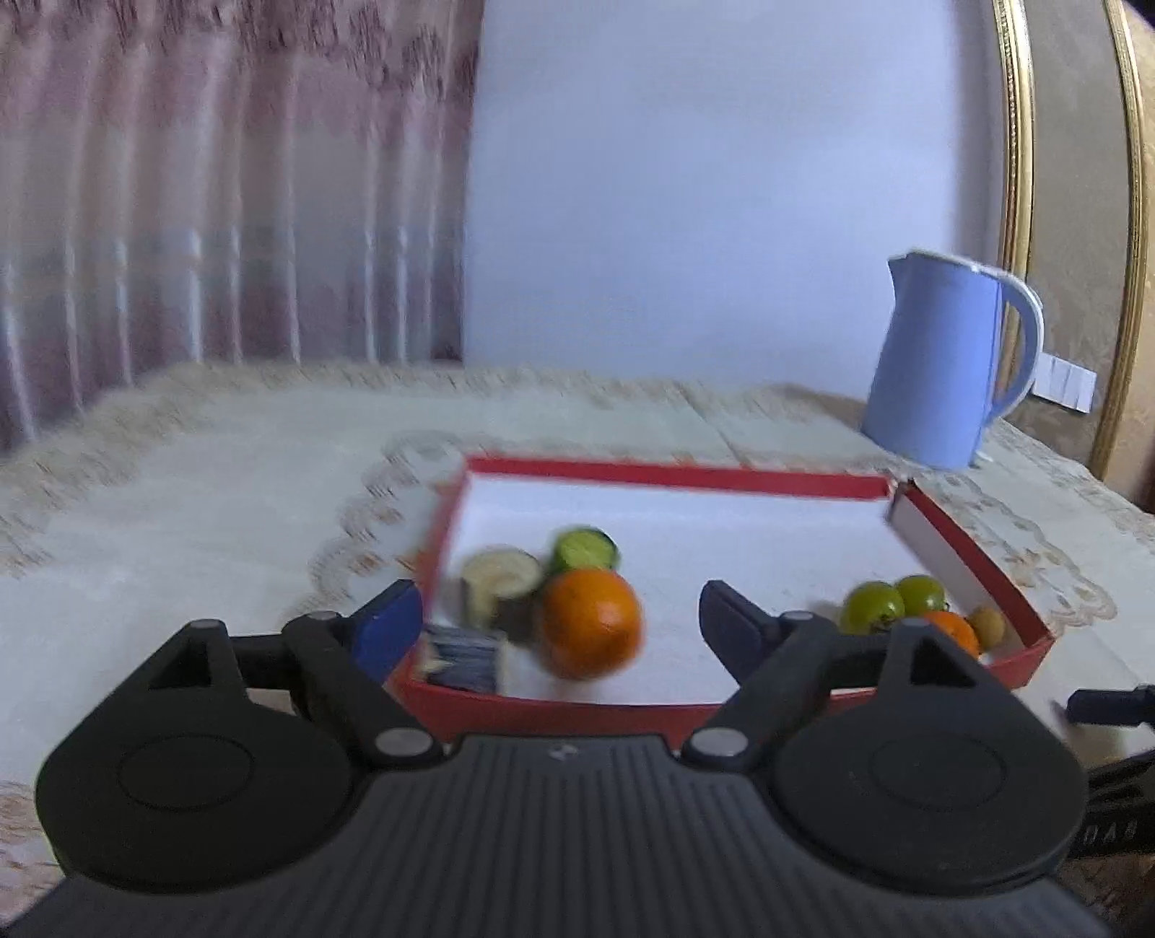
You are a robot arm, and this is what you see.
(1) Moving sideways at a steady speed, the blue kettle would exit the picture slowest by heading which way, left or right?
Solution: Left.
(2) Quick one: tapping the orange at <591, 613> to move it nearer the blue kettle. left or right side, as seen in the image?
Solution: Left.
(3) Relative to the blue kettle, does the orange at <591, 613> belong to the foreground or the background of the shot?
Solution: The foreground.
